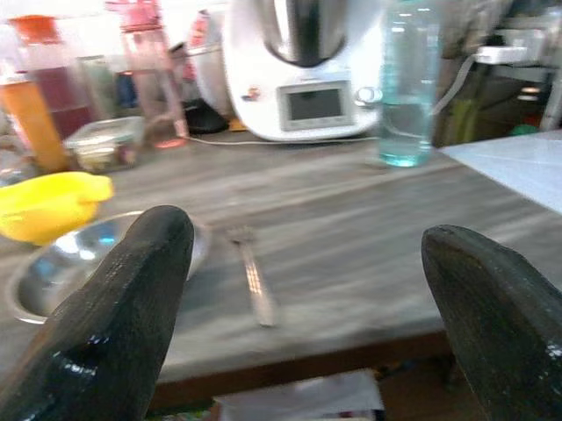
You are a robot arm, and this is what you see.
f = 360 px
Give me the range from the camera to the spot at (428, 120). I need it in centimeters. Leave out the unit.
46.3
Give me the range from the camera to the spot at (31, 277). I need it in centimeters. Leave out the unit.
29.1
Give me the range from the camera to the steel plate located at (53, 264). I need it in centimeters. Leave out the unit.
31.3
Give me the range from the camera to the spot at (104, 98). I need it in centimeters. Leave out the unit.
74.7
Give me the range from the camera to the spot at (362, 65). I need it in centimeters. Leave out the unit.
60.2
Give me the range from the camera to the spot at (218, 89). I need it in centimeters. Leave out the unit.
74.1
